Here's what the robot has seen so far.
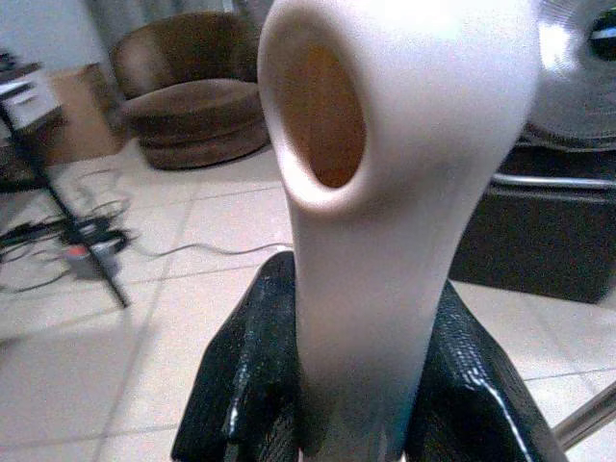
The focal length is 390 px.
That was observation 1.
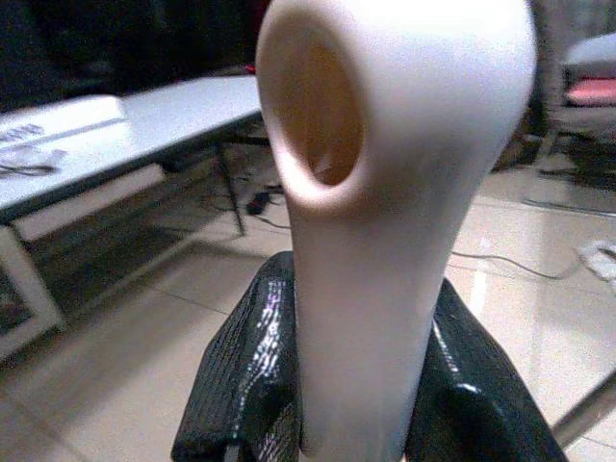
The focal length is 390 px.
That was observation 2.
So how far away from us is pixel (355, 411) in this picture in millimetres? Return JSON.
{"result_mm": 63}
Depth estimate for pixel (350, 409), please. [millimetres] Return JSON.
{"result_mm": 63}
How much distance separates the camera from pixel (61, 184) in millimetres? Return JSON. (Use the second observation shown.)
{"result_mm": 565}
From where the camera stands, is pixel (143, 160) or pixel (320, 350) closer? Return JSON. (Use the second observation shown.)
{"result": "pixel (320, 350)"}
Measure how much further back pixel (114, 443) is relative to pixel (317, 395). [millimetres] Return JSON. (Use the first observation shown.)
{"result_mm": 761}
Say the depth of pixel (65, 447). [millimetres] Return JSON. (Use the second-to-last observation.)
{"result_mm": 830}
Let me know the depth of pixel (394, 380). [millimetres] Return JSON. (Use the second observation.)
{"result_mm": 61}
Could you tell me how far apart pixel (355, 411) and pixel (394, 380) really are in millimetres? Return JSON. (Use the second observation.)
{"result_mm": 9}
